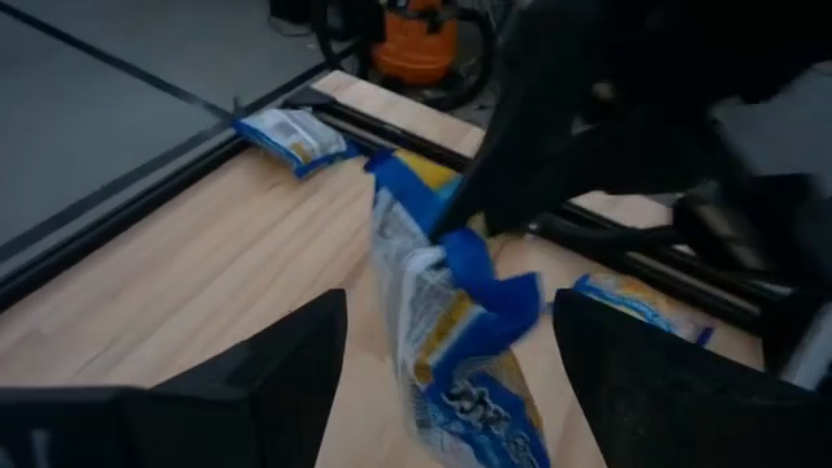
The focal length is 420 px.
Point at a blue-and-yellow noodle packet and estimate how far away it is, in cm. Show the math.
Pixel: (460, 312)
Endpoints: (386, 324), (541, 294)
Apparent span = sqrt((541 - 386)^2 + (324 - 294)^2) = 158 px
Actual span ≈ 5.3 cm
Depth = focal length * actual span / apparent span = 420 * 5.3 / 158 = 14.1 cm
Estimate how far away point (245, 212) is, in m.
0.53
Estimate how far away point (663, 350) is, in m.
0.07
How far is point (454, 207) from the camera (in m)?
0.14
